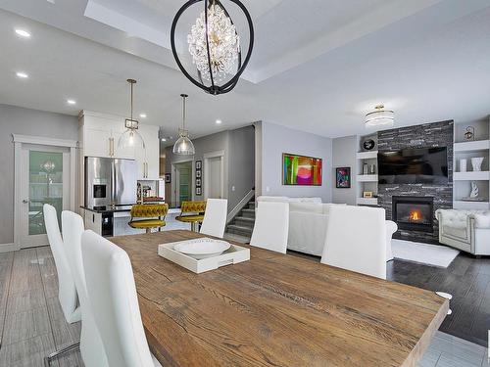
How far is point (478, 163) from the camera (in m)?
5.500
